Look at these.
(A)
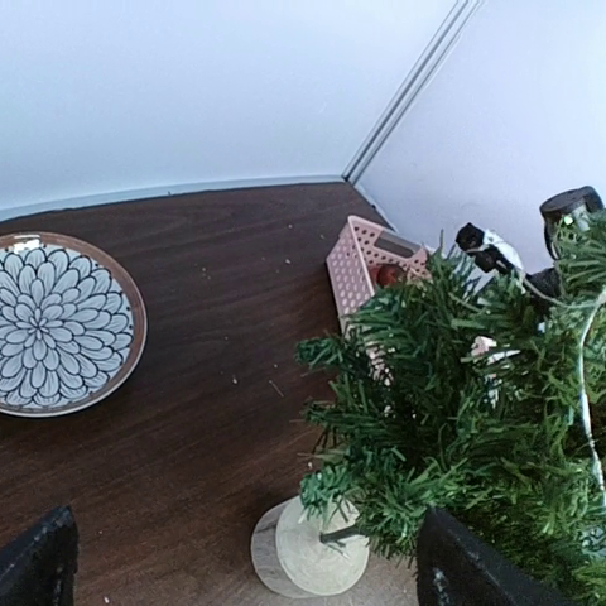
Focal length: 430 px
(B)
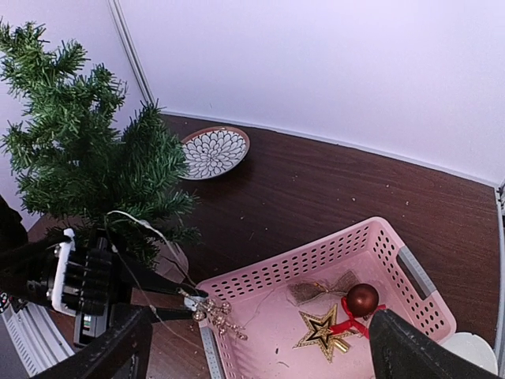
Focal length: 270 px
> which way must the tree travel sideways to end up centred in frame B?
Right.
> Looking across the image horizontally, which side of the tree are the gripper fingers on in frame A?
Left.
